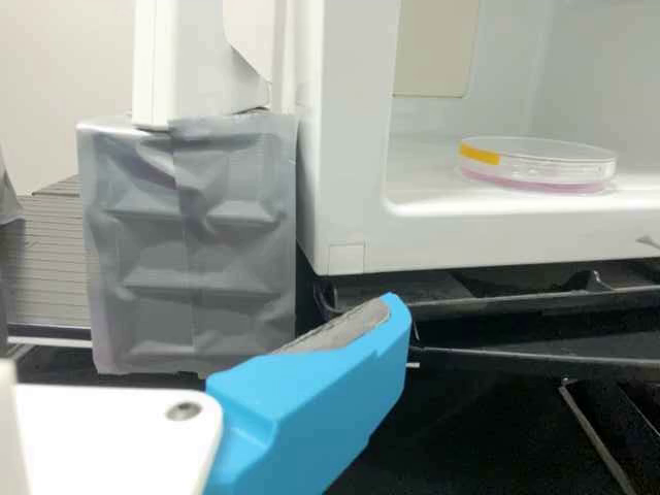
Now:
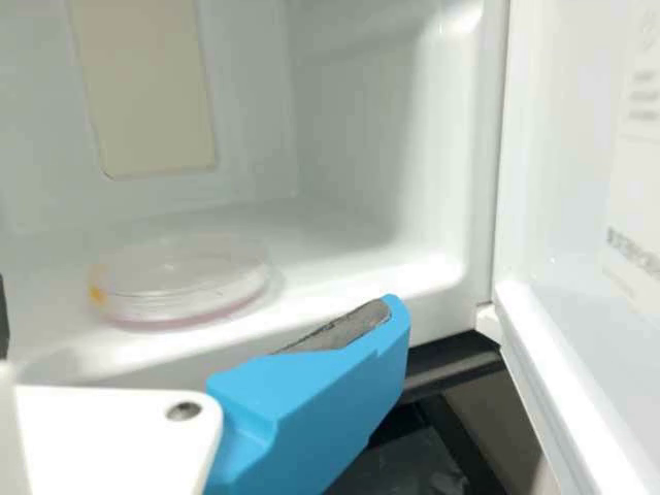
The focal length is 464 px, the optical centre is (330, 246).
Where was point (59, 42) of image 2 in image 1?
out of view
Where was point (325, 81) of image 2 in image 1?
[613, 17]
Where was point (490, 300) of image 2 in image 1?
out of view
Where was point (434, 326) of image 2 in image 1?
out of view
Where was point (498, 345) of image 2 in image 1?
out of view
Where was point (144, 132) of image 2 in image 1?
[419, 51]
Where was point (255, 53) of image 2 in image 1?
out of view
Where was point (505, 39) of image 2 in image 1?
out of view
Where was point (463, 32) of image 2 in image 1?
out of view
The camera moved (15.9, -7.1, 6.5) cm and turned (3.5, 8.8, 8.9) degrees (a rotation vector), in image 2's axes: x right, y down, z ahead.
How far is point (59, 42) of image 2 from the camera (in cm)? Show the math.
Same point in image 1: out of view, so can't triangulate
Depth ≈ 38.8 cm
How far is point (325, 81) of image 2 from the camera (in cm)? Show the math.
Same point in image 1: (613, 17)
Lens distortion: small
With the camera's turn undone = (613, 17) rotated by (-3.5, -8.8, -8.9) degrees = (485, 34)
Disparity in x = 485 - 325 = 160 px
Pixels from centre = 485 - 330 = 155 px
Depth = (focal length · move right - pixels from centre · move ahead) / disparity = (464 · 15.9 - 155 · 6.5) / 160 = (7377.6 - 1007.5) / 160 = 6370.1 / 160 = 39.8 cm
